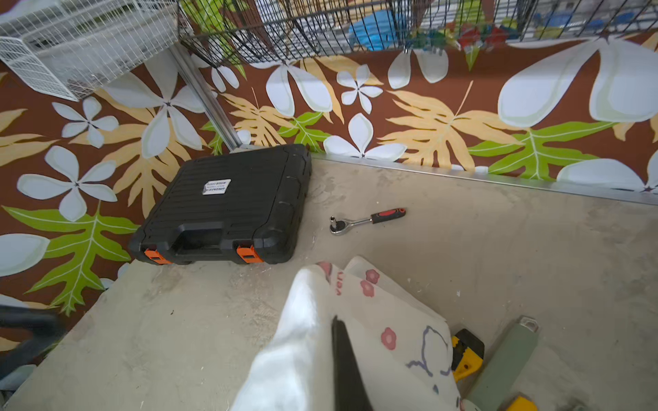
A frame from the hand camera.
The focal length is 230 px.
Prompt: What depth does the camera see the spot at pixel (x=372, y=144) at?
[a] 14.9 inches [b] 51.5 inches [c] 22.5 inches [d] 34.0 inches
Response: c

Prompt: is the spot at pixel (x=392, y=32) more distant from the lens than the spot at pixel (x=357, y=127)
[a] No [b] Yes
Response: a

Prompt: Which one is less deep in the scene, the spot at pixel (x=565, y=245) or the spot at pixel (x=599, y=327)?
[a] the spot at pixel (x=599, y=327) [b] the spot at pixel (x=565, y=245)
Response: a

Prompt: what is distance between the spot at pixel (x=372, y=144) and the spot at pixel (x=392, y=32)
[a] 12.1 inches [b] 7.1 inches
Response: a

